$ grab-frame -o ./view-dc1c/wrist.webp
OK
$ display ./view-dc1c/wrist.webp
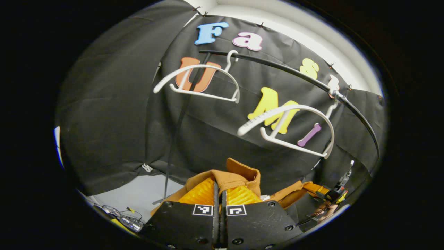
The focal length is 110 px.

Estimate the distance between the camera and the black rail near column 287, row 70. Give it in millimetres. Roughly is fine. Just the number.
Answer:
191
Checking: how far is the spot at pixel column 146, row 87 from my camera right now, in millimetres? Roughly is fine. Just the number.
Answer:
570
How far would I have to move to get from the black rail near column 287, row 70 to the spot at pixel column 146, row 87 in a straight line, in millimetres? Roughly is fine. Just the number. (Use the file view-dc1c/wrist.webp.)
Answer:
779
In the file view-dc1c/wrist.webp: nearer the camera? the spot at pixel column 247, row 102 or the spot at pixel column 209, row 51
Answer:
spot at pixel column 209, row 51
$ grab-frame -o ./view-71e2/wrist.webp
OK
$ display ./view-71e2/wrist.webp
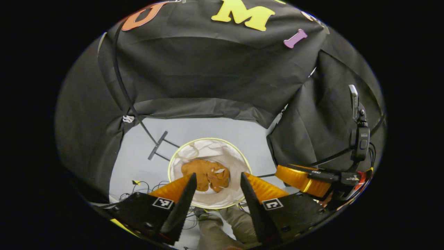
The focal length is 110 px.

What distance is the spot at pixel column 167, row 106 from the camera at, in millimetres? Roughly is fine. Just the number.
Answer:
808
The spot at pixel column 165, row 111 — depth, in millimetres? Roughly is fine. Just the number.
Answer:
843
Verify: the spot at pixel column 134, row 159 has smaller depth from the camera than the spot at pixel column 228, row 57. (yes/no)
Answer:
no
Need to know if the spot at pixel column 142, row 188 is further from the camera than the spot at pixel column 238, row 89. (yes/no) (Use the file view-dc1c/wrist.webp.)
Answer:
yes
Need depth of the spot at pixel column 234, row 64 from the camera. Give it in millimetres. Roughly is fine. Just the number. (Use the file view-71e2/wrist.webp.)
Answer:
548
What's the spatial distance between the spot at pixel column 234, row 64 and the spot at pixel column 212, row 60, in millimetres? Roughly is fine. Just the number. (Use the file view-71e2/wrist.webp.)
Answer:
127
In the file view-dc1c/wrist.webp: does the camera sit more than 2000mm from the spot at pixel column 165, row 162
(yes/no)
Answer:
no
